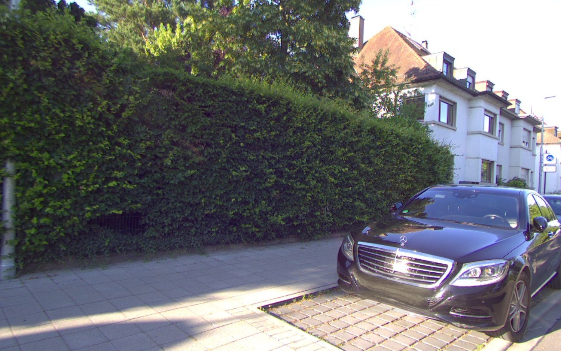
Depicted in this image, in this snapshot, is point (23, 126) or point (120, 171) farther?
point (120, 171)

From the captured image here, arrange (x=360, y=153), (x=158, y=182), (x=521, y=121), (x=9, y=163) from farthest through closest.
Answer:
(x=521, y=121) > (x=360, y=153) > (x=158, y=182) > (x=9, y=163)

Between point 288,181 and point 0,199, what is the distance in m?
4.68

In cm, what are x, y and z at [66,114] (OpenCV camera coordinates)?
(-276, -76, 465)

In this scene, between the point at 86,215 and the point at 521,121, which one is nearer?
the point at 86,215

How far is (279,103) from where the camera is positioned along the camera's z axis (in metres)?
7.16

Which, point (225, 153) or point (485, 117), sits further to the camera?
point (485, 117)

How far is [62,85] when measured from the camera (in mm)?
4568

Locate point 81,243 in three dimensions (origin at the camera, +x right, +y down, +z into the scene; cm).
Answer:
(-279, 92, 501)

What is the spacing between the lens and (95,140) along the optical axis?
16.2 feet

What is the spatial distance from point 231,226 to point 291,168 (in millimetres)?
1688

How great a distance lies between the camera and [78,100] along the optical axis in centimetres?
475

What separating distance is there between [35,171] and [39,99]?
847mm

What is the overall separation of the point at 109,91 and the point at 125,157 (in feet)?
3.00

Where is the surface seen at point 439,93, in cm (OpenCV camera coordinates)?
(845, -418, 2054)

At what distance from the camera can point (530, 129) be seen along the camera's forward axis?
3150cm

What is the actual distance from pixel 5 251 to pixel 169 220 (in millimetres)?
2225

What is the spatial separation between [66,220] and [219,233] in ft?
8.51

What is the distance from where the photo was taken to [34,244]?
176 inches

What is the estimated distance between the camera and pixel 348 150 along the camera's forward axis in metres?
8.80

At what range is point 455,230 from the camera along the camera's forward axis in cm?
404

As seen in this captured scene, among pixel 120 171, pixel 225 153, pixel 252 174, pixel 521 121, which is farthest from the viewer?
pixel 521 121

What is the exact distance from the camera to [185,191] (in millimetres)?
6026
